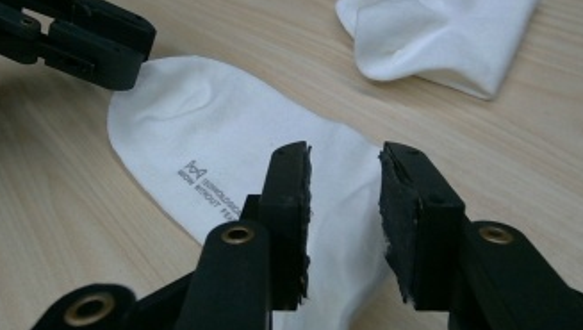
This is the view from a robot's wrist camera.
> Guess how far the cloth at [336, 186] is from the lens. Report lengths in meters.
The cloth at [336, 186] sits about 0.161 m away.
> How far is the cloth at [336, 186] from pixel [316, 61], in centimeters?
I'd say 8.5 cm.
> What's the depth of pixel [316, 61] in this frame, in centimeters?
Depth: 21.4 cm.
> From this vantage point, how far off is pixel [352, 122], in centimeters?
Depth: 18.6 cm.
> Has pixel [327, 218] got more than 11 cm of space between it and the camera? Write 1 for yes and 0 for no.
1
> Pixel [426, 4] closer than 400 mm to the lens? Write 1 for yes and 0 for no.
1
